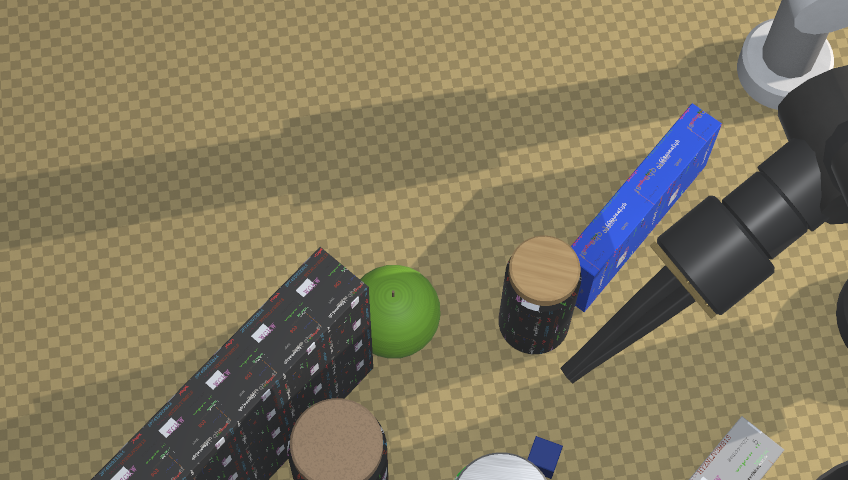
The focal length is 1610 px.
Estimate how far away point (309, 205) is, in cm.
153.2
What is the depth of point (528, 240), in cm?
137.2
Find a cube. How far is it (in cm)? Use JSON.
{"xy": [545, 455], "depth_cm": 141.0}
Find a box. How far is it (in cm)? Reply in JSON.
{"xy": [643, 201], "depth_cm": 143.8}
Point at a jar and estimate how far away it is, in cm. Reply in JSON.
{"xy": [539, 294], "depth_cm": 135.2}
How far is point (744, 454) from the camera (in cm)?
139.7
